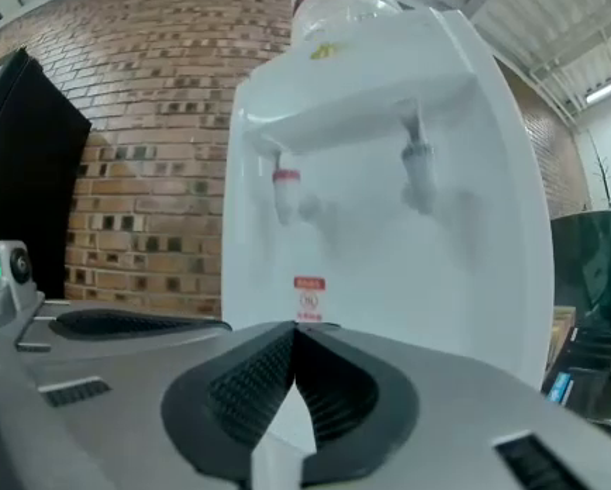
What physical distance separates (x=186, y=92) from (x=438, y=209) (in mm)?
862

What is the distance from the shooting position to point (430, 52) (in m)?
0.12

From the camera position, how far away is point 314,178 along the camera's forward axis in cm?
21.1

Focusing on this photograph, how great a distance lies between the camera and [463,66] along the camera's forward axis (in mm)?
114

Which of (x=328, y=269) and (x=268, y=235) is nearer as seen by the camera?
(x=328, y=269)

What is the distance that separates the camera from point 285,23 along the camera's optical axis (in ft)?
2.23

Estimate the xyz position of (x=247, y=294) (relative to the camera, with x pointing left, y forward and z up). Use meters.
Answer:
(0.063, 0.227, -0.056)

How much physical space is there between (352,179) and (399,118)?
0.07m

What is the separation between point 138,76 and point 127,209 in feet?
1.80

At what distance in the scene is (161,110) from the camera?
560 millimetres

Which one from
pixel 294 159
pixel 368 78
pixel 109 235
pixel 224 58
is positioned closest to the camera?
pixel 368 78

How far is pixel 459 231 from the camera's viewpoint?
0.496ft

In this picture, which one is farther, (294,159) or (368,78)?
(294,159)

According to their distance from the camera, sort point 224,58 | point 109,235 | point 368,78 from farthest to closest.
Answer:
point 224,58 > point 109,235 > point 368,78

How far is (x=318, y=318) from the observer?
0.673 feet

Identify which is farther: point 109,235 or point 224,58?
point 224,58

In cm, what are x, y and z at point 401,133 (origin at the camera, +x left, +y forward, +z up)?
(-9.1, 16.9, 10.1)

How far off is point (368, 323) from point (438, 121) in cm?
19.0

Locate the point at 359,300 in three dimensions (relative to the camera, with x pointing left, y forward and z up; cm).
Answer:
(-4.9, 18.9, -5.1)

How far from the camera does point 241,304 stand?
0.23 metres

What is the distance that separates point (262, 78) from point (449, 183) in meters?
0.24

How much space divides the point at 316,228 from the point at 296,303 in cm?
7.9

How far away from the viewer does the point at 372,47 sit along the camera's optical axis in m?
0.15
